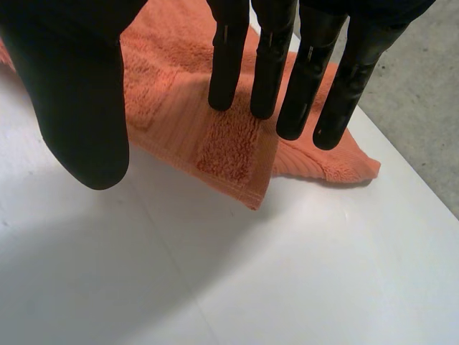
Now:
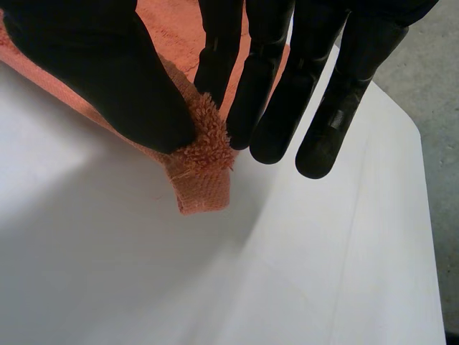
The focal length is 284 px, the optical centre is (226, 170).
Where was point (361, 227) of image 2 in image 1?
out of view
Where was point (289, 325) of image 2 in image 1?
out of view
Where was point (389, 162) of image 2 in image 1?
out of view
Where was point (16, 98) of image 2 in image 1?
[59, 188]
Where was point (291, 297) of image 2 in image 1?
out of view
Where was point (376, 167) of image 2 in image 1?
out of view
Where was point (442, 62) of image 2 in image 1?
out of view
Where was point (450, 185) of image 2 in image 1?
out of view
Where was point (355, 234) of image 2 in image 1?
out of view
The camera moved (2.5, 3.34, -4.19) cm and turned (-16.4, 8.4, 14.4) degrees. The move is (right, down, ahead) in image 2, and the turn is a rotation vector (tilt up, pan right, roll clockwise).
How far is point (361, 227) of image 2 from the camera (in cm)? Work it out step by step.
Match in image 1: out of view, so can't triangulate
Estimated depth ≈ 26.7 cm
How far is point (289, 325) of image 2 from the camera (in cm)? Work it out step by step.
Match in image 1: out of view, so can't triangulate
Estimated depth ≈ 17.4 cm
